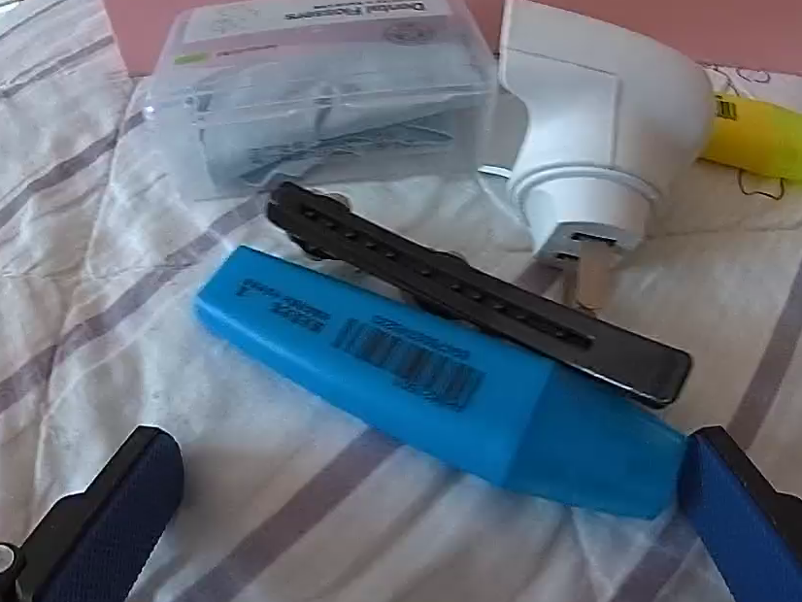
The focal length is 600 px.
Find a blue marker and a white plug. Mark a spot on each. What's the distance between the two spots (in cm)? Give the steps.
Blue marker: at (506, 416), depth ~ 9.9 cm
White plug: at (619, 109), depth ~ 11.8 cm
Gap in the image plane ~ 6.4 cm
Depth gap = 11.8 - 9.9 = 1.9 cm
Total distance = sqrt(gap in the image plane**2 + depth gap**2) = sqrt(6.4**2 + 1.9**2) = 6.7 cm
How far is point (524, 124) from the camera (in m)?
0.150
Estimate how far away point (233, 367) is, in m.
0.118
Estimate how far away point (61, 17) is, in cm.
21.8
